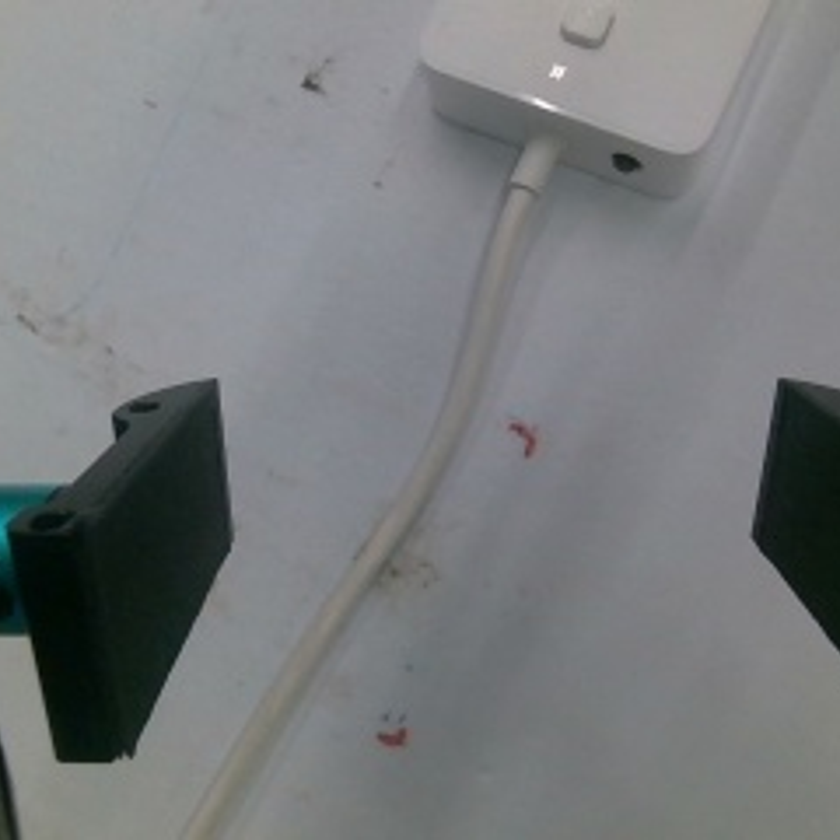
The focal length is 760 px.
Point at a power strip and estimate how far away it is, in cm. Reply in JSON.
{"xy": [610, 75], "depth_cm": 20.4}
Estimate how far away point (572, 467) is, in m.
0.224
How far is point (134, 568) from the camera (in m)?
0.080
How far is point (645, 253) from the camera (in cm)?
22.7
